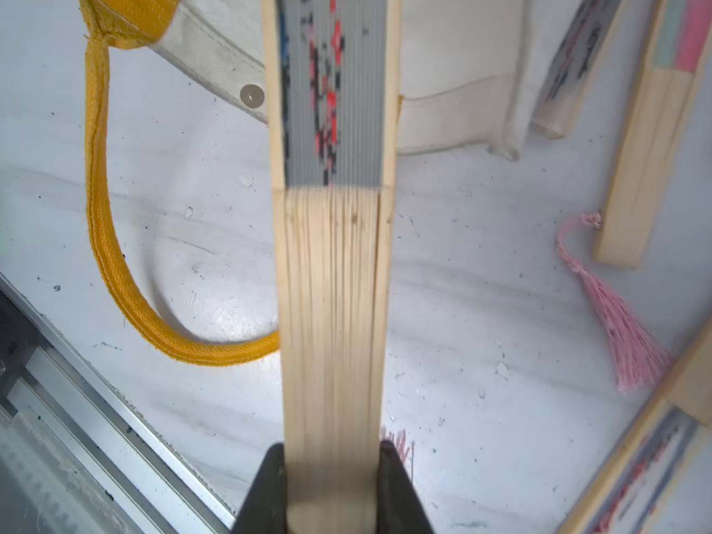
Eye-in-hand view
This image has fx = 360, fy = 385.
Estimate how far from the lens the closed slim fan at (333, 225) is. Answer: That's 66 millimeters.
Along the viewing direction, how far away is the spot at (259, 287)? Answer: 249 millimeters.
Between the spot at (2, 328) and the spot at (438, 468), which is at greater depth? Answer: It's the spot at (2, 328).
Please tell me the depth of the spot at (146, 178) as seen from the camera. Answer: The spot at (146, 178) sits about 263 millimeters away.
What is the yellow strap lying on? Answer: A white marbled surface
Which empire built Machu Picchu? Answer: Machu Picchu was built by the Inca Empire.
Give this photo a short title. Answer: Folding Fans on a White Tabletop
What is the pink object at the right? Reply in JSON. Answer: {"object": "tassel"}
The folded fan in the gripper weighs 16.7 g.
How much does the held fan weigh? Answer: The held fan weighs 16.7 g.
